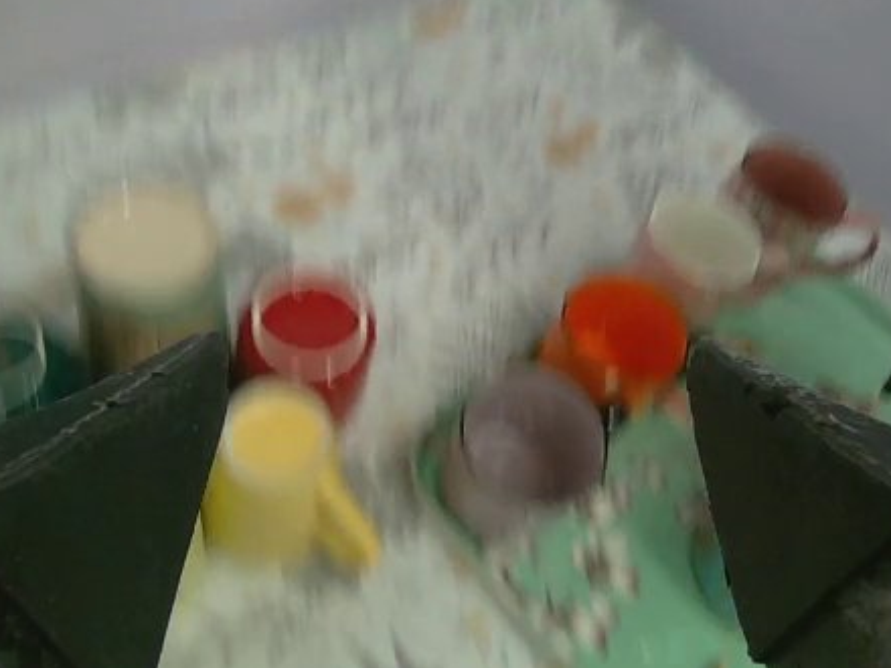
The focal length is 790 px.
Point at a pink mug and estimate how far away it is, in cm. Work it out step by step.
Position in the image: (790, 191)
Opposite edges: (747, 151), (853, 268)
Size in pixels = sqrt((853 - 747)**2 + (268 - 151)**2) = 158 px
Physical size ~ 13.1 cm
Depth = focal length * physical size / size in pixels = 790 * 13.1 / 158 = 65.5 cm
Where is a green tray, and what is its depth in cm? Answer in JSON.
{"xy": [592, 581], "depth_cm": 50.2}
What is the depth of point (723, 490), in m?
0.127
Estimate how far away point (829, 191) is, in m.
0.620
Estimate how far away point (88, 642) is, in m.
0.094
